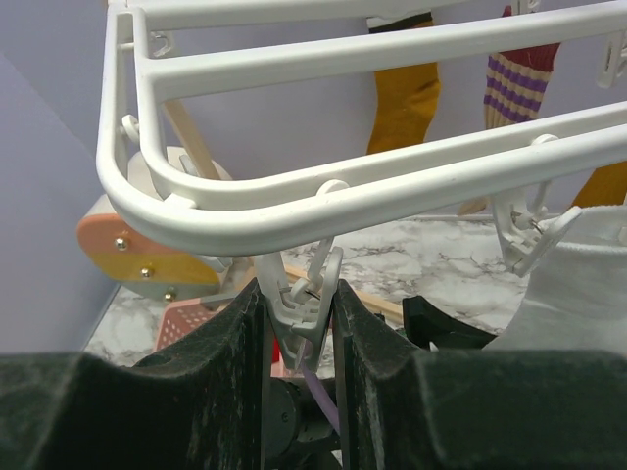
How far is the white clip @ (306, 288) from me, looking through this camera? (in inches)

That's 4.9 inches.

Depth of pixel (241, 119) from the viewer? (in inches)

It's 26.3 inches away.

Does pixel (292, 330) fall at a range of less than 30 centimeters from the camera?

yes

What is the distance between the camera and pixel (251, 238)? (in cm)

The depth is 8.6 centimeters.

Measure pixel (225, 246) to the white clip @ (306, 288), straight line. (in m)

roughly 0.044 meters

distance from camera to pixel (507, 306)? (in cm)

The depth is 60.0 centimeters.

